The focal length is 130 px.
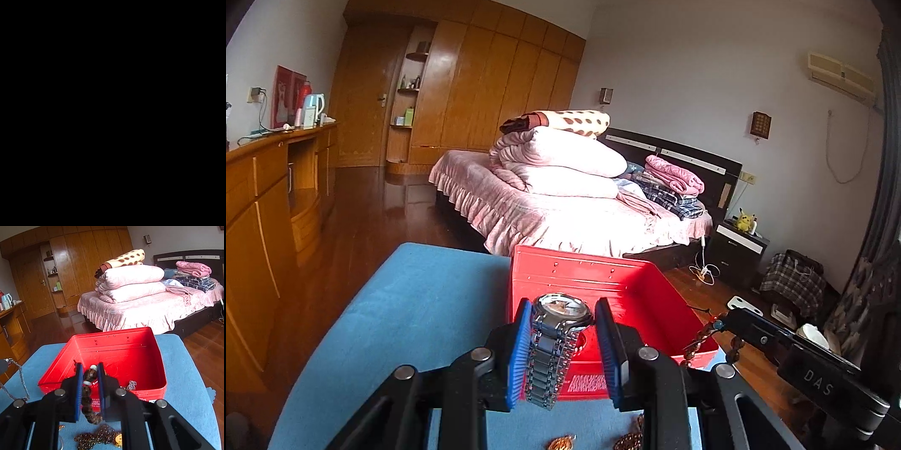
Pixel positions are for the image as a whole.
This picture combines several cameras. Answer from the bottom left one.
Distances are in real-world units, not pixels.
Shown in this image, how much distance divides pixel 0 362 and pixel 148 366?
1.060 feet

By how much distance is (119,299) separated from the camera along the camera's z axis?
1143mm

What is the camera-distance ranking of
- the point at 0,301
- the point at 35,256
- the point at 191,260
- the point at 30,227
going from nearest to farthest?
the point at 0,301 → the point at 191,260 → the point at 30,227 → the point at 35,256

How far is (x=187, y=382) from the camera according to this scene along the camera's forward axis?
260mm

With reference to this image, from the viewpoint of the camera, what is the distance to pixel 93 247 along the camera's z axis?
2.948 m

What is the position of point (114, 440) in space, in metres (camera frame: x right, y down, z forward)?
(0.012, 0.169, 0.172)

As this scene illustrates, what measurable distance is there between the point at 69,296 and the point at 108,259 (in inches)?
59.84

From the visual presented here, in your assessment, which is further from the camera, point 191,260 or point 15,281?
point 15,281

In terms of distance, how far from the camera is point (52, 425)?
0.050 metres

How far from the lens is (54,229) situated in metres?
2.352

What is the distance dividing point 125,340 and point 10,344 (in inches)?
61.63

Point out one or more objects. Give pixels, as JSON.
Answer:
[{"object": "tin", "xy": [155, 349]}, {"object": "dark bead necklace", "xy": [96, 438]}, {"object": "bead bracelet", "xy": [88, 396]}, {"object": "watch band", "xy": [18, 383]}]

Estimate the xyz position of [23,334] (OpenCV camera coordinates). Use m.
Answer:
(-1.231, -0.039, 1.571)

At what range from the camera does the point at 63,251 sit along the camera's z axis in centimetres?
271.0

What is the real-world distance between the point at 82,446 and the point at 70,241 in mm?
3779

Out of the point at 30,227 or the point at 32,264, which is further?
the point at 32,264

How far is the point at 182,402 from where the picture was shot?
220mm

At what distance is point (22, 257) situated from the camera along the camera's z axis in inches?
104.36
